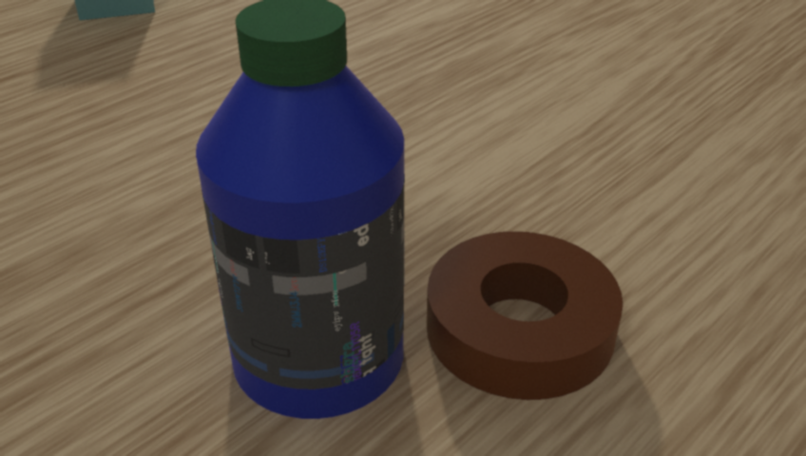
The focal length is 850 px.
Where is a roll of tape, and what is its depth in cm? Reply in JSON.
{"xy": [518, 346], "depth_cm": 28.8}
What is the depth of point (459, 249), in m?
0.329
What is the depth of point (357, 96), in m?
0.242
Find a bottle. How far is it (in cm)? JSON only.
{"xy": [305, 217], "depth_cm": 23.5}
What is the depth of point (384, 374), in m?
0.292
